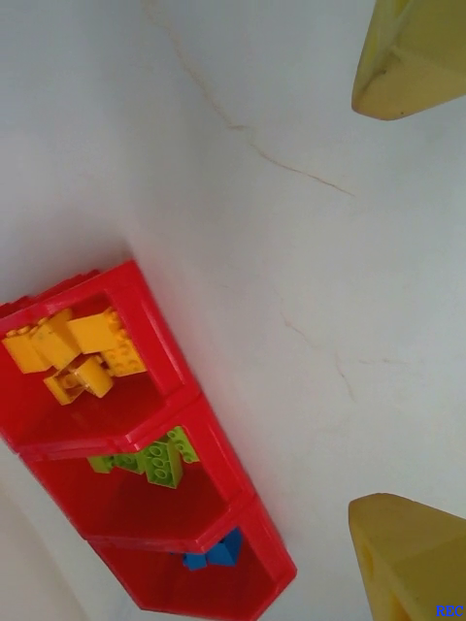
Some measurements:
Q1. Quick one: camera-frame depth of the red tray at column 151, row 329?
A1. 28.4cm.

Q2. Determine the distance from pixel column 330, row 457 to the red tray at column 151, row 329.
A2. 19.8cm.

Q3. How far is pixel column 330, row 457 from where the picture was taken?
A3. 34.1cm.

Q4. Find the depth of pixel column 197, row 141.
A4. 24.6cm.

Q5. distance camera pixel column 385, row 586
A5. 7.2cm.

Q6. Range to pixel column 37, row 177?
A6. 29.5cm.

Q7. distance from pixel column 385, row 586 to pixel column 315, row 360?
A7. 22.9cm.

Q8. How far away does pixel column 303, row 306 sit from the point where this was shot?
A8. 27.9cm.

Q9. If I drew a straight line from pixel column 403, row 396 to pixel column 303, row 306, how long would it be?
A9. 10.5cm.

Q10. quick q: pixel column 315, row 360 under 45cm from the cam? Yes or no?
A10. Yes.

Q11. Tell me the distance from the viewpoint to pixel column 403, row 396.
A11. 29.0cm.

